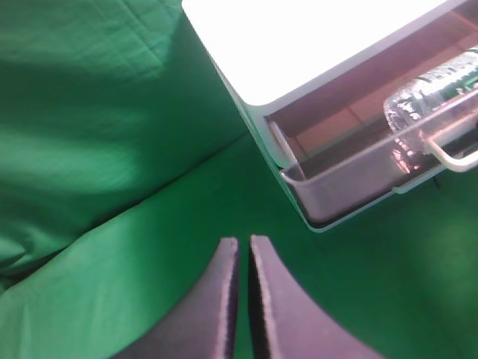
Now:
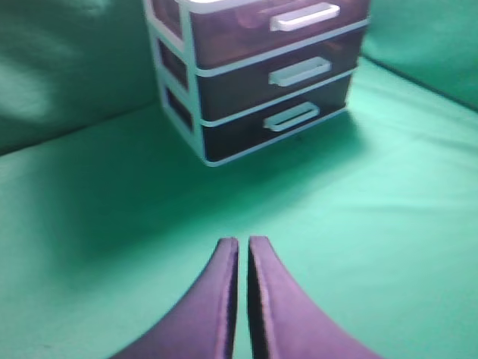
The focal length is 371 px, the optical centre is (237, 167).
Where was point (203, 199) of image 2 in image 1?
[308, 282]
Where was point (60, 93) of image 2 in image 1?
[144, 156]
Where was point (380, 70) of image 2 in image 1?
out of view
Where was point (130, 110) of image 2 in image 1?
[220, 148]
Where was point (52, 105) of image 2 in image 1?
[139, 168]
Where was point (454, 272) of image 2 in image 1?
out of view
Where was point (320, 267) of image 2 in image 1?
out of view
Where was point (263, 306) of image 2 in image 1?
on the gripper
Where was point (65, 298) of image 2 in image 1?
out of view
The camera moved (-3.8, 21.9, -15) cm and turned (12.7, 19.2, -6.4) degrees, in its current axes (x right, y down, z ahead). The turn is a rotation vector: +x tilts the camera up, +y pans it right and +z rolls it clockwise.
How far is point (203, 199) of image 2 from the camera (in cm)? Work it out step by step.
Same point in image 1: (308, 282)
Lens distortion: small
With the camera's turn undone = (308, 282) rotated by (-12.7, -19.2, 6.4) degrees = (163, 382)
Shift in y = 382 − 199 = 183 px
Pixels from centre = 382 − 167 = 215 px
Depth = (focal length × move down − pixels from centre × move ahead) ÷ shift = (371 × 21.9 − 215 × (-15)) ÷ 183 = (8124.9 − (-3225)) ÷ 183 = 11349.9 ÷ 183 = 62.0 cm
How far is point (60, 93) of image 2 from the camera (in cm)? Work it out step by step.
Same point in image 1: (144, 156)
Lens distortion: small
With the camera's turn undone = (144, 156) rotated by (-12.7, -19.2, 6.4) degrees = (-12, 225)
Shift in y = 225 − 93 = 132 px
Pixels from centre = 225 − 167 = 58 px
Depth = (focal length × move down − pixels from centre × move ahead) ÷ shift = (371 × 21.9 − 58 × (-15)) ÷ 132 = (8124.9 − (-870)) ÷ 132 = 8994.9 ÷ 132 = 68.1 cm
